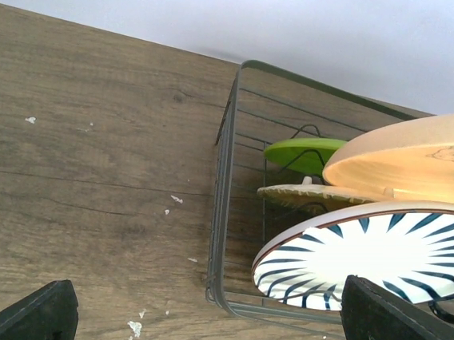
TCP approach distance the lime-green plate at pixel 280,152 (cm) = 25.6
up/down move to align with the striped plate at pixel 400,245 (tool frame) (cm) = down: 7.5
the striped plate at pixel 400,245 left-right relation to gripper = right
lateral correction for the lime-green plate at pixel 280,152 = right
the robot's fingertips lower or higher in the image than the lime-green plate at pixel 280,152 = lower
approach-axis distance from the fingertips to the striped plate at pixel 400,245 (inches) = 5.1
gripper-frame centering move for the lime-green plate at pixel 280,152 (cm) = right: 8.0 / down: 4.2
